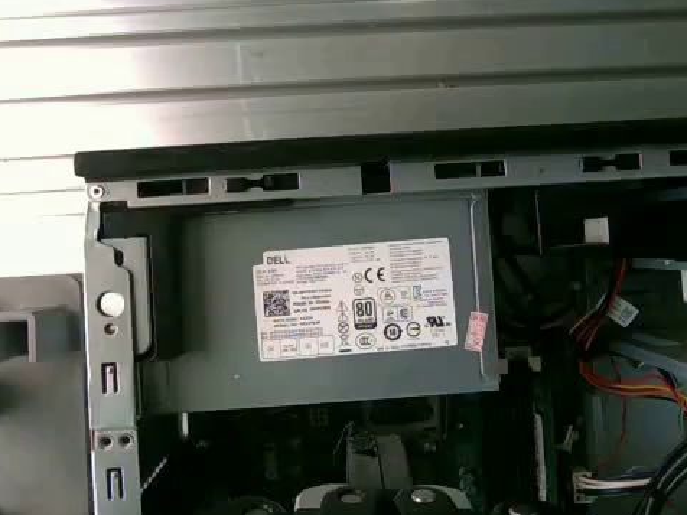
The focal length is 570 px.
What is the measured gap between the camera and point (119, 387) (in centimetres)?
20.9

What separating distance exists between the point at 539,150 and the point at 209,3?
0.876 ft

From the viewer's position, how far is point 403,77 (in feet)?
1.252

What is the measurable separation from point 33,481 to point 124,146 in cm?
22.7

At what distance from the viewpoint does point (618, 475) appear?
0.333 metres

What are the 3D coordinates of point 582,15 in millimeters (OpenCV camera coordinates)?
(165, -167, 383)

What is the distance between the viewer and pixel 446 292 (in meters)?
0.226

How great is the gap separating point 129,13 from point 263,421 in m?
0.286

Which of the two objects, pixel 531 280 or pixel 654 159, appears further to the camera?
pixel 531 280

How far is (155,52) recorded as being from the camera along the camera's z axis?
0.379 metres

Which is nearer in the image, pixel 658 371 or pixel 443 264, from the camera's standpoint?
pixel 443 264

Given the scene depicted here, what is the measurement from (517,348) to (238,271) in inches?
8.37

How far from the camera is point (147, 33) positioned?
0.378 meters

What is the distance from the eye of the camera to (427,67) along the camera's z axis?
0.382 m

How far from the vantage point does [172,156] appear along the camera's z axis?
210 mm

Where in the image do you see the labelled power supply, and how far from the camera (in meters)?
[316, 375], 0.226 meters

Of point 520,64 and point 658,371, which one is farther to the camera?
point 520,64

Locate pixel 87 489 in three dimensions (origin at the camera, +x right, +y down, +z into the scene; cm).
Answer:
(-16.7, 15.1, 37.6)
